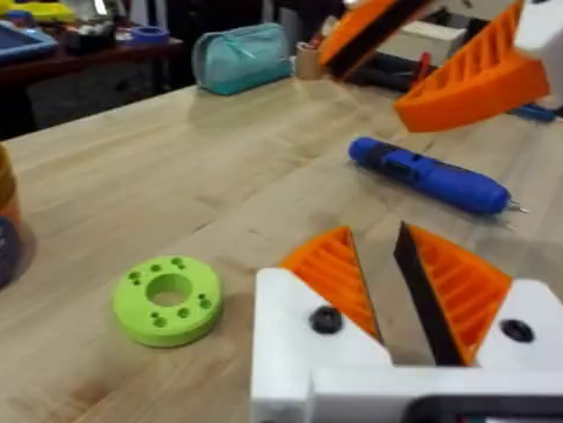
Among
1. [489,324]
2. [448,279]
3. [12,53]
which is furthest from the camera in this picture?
[12,53]

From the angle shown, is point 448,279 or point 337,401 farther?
point 448,279

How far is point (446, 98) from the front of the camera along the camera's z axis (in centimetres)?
16.4

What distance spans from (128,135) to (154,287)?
0.297 meters

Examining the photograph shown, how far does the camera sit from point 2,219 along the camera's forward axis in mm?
306

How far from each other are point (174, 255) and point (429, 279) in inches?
10.47

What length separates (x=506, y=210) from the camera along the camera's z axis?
52.2 centimetres

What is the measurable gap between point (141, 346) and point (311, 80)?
0.677 metres

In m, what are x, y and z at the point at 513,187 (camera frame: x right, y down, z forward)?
(0.309, -0.032, 0.577)

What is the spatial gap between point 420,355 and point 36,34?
1.163m

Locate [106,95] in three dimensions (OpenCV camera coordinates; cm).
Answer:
(-105.7, -69.6, 255.8)

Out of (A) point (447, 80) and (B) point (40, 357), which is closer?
(A) point (447, 80)

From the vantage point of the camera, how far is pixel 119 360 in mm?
293

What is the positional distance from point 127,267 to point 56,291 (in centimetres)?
5.8

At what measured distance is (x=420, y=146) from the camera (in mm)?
653

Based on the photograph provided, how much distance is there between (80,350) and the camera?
0.294 metres

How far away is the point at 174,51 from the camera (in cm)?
133.4

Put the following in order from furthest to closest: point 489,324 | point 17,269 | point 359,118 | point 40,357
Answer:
point 359,118, point 17,269, point 40,357, point 489,324

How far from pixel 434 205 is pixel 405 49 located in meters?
0.628

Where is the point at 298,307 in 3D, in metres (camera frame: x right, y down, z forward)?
(0.004, 0.022, 0.098)

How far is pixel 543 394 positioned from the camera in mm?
75

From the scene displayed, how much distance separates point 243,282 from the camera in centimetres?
37.0

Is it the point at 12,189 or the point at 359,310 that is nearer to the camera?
the point at 359,310
